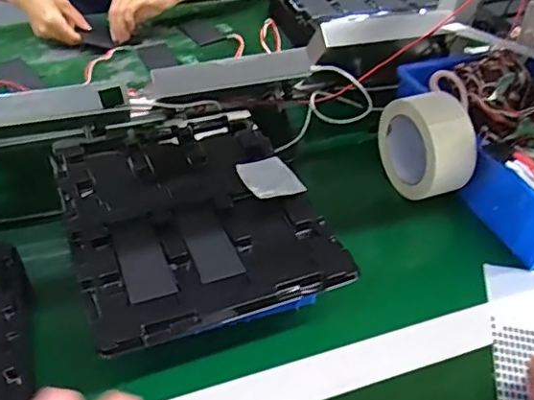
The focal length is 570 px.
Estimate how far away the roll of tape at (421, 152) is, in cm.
63.1
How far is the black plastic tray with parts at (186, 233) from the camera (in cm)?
53.5
